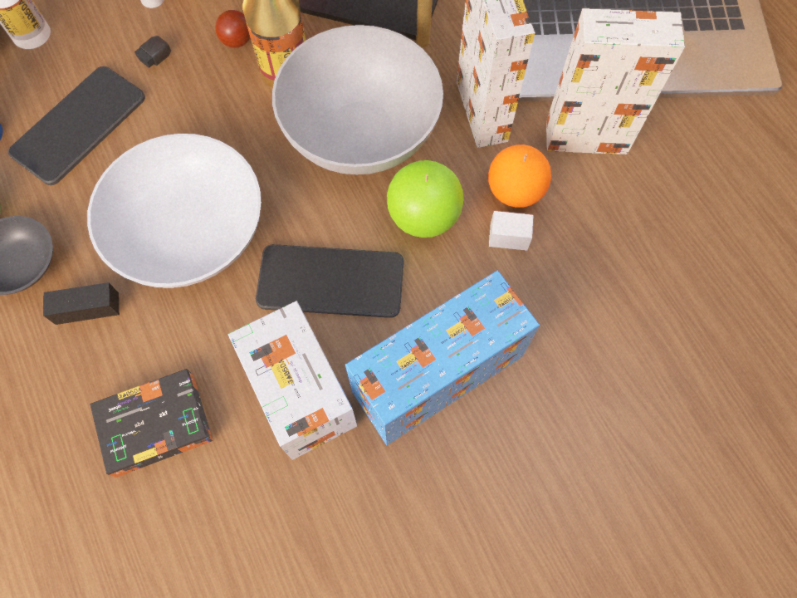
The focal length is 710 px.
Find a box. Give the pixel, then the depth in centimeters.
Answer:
(441, 356), 62.4 centimeters

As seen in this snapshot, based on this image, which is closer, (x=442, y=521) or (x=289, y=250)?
(x=442, y=521)

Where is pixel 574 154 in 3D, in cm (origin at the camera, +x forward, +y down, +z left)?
(81.6, -16.6, -20.1)

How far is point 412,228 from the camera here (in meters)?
0.734

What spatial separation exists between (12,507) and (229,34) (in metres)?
0.559

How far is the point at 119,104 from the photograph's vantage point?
832 millimetres

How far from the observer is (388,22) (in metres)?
0.875

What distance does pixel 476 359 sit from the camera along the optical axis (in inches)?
24.52

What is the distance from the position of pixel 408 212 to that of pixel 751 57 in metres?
0.475

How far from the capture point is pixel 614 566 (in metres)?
0.655

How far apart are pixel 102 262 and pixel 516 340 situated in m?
0.450

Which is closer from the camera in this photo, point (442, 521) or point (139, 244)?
point (442, 521)

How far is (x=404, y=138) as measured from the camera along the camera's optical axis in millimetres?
812

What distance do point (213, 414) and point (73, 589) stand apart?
0.641 feet

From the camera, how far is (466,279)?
759 millimetres

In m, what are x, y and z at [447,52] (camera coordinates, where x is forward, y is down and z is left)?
(0.869, -0.299, -0.060)

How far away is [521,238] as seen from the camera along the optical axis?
747 mm

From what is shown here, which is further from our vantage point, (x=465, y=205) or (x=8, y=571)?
(x=465, y=205)
